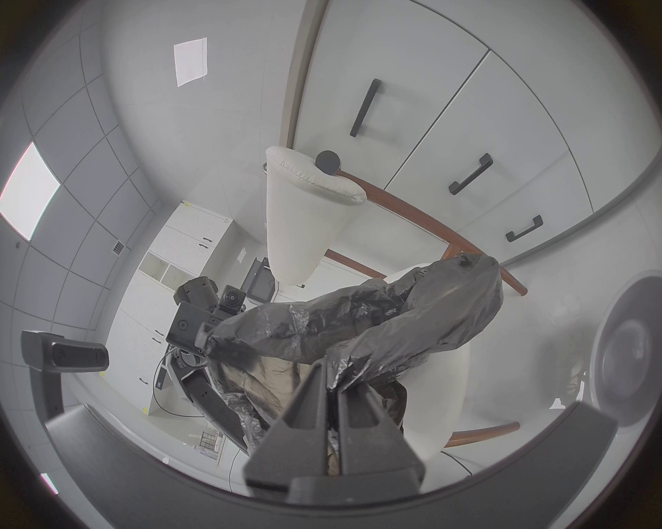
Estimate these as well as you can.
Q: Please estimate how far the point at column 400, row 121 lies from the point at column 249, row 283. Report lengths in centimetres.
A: Estimated: 166.3 centimetres.
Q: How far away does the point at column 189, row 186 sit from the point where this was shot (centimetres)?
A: I'd estimate 139.5 centimetres.
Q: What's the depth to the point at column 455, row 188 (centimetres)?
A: Depth: 27.8 centimetres.
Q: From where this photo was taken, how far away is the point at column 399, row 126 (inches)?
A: It's roughly 9.3 inches from the lens.
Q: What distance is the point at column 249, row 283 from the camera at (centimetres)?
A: Looks like 158.7 centimetres.
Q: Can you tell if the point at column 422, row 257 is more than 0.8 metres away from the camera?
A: no
